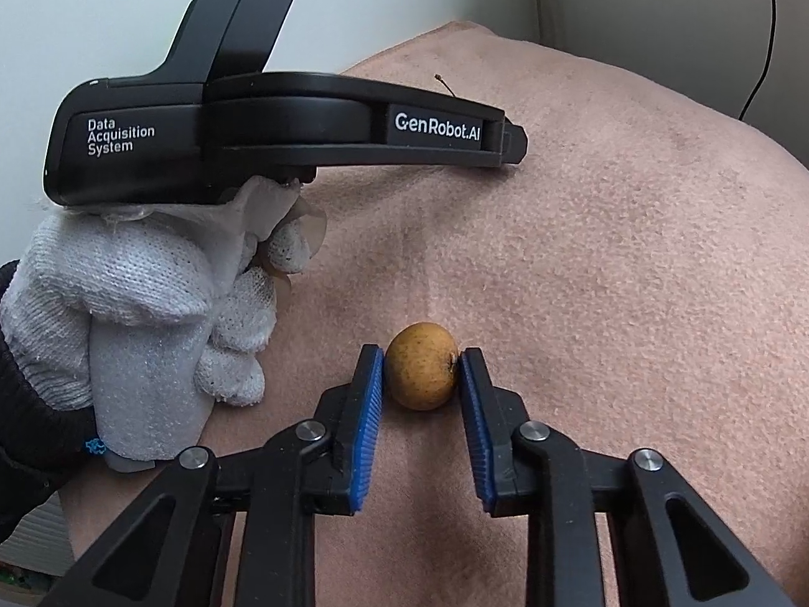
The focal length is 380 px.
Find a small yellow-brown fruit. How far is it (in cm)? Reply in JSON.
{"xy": [421, 367], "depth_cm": 11.2}
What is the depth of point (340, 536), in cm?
9.7
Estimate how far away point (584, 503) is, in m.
0.055
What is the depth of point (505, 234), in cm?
15.7
